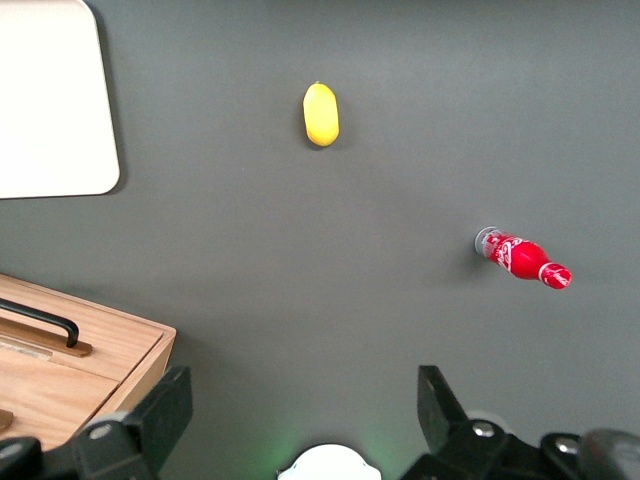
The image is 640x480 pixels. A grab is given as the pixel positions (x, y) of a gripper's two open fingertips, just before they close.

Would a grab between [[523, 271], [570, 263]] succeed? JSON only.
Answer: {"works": true}

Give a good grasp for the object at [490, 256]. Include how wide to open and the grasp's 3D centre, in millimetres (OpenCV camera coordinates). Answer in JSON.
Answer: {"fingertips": [[547, 294], [551, 249]], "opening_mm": 58, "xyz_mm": [277, 39, 471]}

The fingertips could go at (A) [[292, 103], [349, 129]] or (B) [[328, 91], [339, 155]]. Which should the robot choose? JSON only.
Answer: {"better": "A", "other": "finger_hits_object"}

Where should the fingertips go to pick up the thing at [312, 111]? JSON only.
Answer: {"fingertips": [[297, 119], [343, 113]]}

